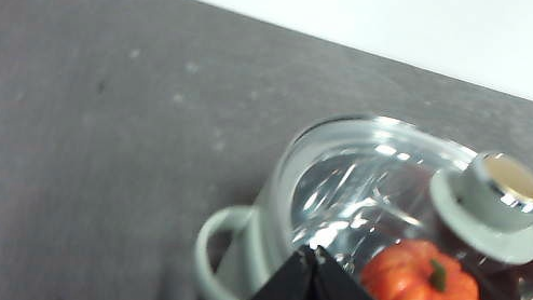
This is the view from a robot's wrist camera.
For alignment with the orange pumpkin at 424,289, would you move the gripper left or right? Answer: right
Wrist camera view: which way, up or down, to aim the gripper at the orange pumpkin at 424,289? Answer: down
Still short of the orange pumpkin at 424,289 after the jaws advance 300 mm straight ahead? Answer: no
